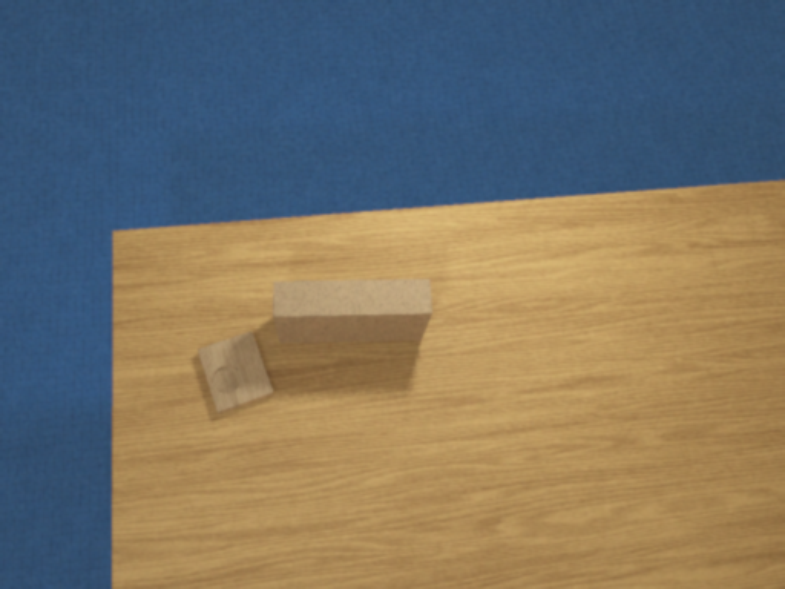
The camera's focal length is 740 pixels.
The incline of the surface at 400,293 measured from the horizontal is 0°.
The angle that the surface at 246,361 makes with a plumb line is 89°.
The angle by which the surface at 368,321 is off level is 89°.
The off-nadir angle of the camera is 20°.
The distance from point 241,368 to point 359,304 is 21.9 centimetres.
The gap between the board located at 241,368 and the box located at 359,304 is 3.3 centimetres.
